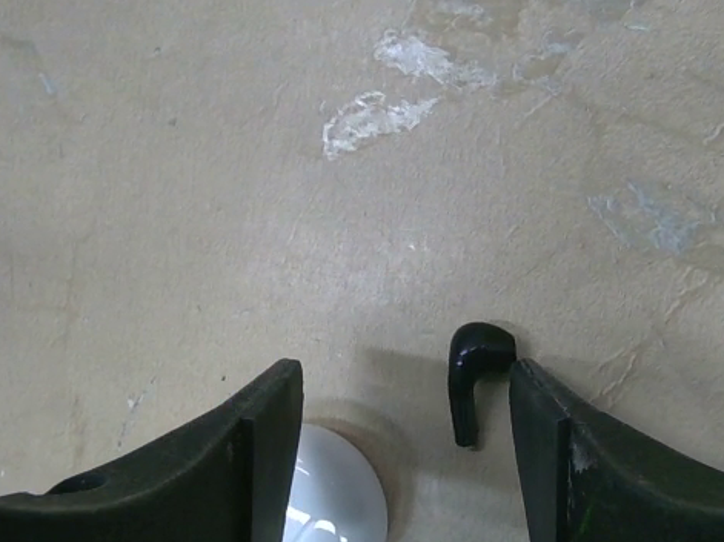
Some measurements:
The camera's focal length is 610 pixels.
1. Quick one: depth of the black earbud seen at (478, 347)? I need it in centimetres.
I'd estimate 14.9 cm.
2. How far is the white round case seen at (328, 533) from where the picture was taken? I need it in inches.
Somewhere near 5.9 in.
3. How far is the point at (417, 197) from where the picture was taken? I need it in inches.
Maybe 6.3 in.
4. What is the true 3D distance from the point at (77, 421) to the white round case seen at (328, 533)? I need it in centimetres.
~10.7 cm
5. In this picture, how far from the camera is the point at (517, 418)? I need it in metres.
About 0.137 m.
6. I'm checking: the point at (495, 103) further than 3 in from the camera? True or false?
True.
